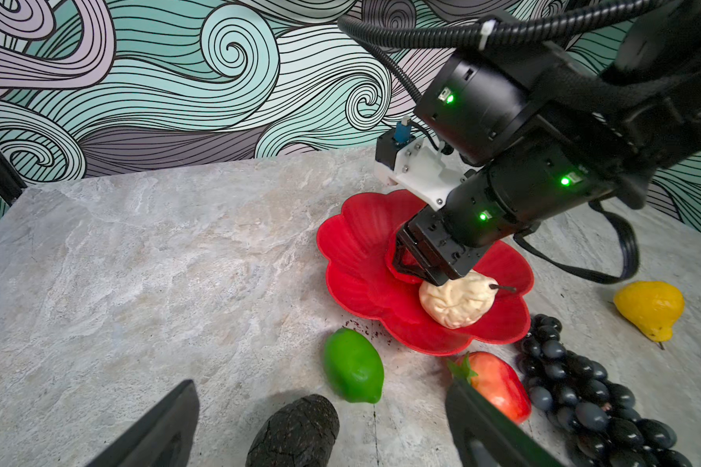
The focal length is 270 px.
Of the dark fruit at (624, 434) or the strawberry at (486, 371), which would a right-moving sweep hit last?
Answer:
the dark fruit
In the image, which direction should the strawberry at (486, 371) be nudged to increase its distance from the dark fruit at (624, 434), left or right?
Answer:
left
